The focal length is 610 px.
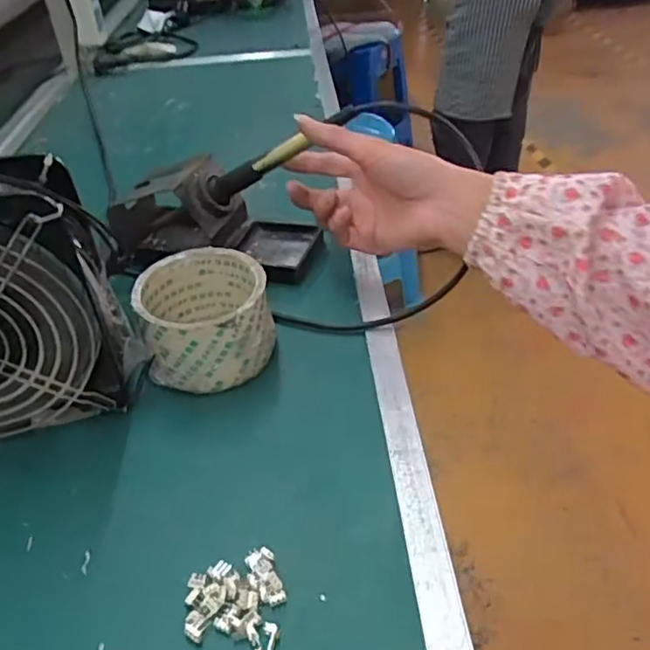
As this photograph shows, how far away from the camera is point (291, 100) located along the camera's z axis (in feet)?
3.56

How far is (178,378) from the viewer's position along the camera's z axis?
1.243 ft

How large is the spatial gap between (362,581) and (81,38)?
0.97 m

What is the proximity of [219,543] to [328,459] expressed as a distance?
0.07 m

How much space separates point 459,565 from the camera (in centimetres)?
110.4

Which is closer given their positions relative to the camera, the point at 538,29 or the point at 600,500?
the point at 600,500

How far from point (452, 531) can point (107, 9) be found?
148.7 cm

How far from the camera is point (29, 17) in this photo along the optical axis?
37.06 inches

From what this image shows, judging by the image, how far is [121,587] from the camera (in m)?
0.28

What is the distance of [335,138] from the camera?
421 millimetres

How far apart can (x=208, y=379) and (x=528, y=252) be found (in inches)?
8.55

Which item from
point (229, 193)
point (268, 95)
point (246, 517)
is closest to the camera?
point (246, 517)

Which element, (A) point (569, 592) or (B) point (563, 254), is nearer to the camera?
(B) point (563, 254)

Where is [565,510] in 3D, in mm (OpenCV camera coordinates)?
(487, 375, 1227)

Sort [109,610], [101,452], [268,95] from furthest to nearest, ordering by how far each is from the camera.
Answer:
1. [268,95]
2. [101,452]
3. [109,610]

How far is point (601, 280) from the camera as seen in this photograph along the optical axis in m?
0.37

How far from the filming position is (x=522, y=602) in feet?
3.50

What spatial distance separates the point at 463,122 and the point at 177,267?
55.40 inches

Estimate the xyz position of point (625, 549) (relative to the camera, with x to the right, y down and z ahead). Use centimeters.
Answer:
(57.8, 43.3, 116.9)

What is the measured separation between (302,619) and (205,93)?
0.95 m

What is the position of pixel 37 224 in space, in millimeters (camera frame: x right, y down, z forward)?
(-138, -48, 291)

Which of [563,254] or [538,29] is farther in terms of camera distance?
[538,29]

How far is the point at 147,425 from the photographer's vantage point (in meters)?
0.36
